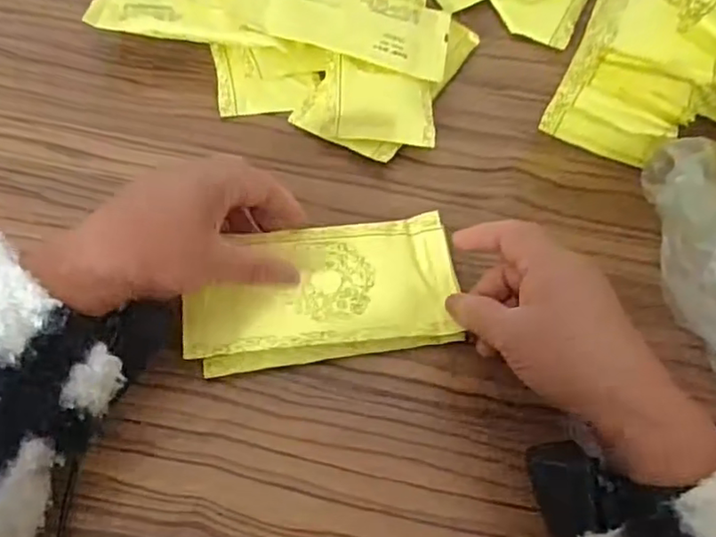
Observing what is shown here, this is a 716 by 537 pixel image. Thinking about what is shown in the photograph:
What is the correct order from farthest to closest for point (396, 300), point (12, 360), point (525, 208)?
point (525, 208) > point (396, 300) > point (12, 360)

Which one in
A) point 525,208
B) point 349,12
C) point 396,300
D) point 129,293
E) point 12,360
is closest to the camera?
point 12,360

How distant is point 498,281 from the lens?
39.3 centimetres

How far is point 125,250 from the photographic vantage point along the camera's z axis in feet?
0.95

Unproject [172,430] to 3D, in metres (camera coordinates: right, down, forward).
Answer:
(-0.110, 0.096, 0.348)

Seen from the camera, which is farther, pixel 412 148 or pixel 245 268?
pixel 412 148

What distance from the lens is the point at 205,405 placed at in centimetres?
35.9

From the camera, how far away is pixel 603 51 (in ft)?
1.49

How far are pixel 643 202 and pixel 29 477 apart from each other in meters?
0.40

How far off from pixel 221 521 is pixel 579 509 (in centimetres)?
18.6

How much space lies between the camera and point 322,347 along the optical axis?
375mm

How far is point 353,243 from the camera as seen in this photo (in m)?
0.40

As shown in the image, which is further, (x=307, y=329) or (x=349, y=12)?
(x=349, y=12)

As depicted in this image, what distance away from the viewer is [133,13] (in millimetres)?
481

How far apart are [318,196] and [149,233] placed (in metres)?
0.15

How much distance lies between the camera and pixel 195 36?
47.3 cm

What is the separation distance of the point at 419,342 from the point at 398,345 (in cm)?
1.4

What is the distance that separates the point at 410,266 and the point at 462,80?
0.658 ft

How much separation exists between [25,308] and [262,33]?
0.30m

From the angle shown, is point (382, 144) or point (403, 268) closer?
point (403, 268)

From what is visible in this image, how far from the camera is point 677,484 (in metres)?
0.28

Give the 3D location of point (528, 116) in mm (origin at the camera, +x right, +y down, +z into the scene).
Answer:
(131, -119, 505)

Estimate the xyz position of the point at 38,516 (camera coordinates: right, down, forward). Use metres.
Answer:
(-0.166, 0.130, 0.296)
